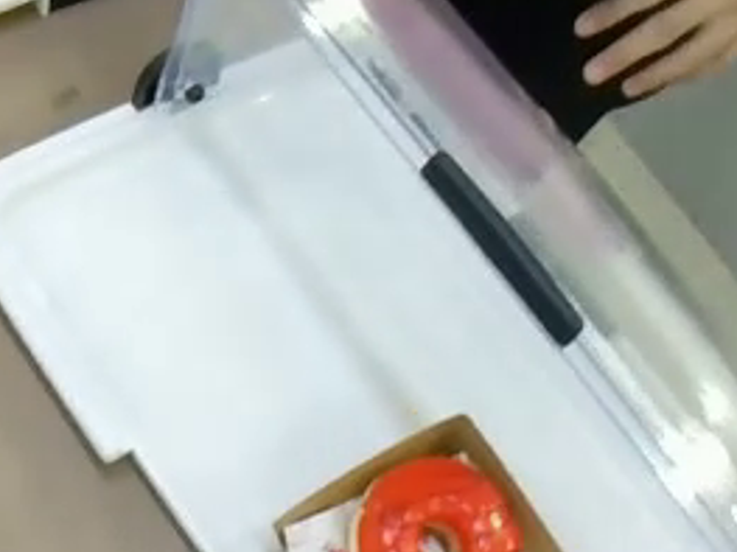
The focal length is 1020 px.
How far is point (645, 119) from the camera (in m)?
2.145
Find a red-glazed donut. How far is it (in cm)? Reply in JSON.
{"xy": [427, 500], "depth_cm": 52.0}
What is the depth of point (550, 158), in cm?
44.8
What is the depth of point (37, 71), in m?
0.590
